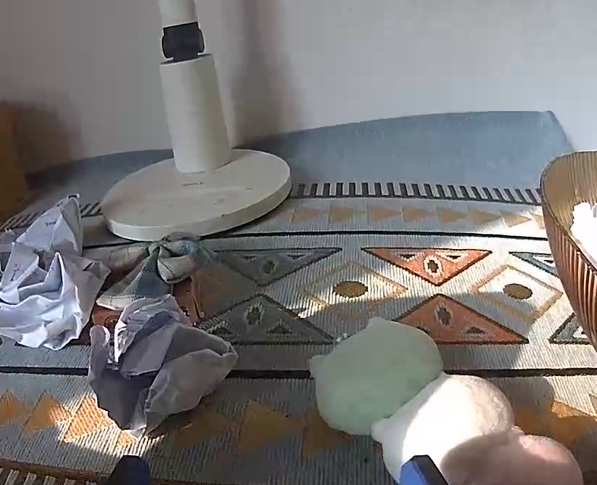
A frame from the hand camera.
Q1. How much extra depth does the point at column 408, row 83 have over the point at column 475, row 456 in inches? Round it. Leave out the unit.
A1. 11

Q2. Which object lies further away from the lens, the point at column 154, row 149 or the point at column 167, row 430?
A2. point at column 154, row 149

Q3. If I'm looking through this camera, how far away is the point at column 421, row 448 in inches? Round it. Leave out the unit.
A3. 5

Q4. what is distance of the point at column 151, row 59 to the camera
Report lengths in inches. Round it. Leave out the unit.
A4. 16

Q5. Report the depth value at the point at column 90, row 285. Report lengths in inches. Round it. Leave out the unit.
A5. 8

